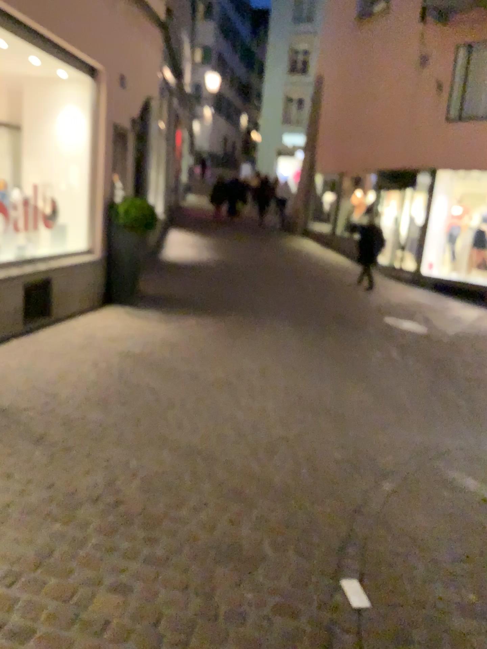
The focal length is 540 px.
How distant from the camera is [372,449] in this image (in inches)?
158

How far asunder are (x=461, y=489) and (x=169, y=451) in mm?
1882

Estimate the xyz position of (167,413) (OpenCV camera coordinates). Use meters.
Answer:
(-0.53, 0.68, 3.85)

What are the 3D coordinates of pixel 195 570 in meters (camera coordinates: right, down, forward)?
(-0.18, 0.99, 2.12)

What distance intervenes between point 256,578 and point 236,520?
1.40 feet

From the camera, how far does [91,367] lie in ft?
14.7

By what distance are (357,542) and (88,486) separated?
130 cm

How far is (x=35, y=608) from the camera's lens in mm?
1789

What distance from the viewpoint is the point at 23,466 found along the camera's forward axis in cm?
269

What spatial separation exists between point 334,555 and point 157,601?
0.88m

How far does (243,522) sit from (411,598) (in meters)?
0.78

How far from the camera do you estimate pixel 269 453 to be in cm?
348

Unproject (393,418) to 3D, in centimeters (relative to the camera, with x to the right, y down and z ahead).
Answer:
(136, 91, 490)

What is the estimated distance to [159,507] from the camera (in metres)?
2.55

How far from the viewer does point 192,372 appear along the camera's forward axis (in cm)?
493

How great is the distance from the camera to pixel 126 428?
3.42 m

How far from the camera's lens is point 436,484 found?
11.6ft
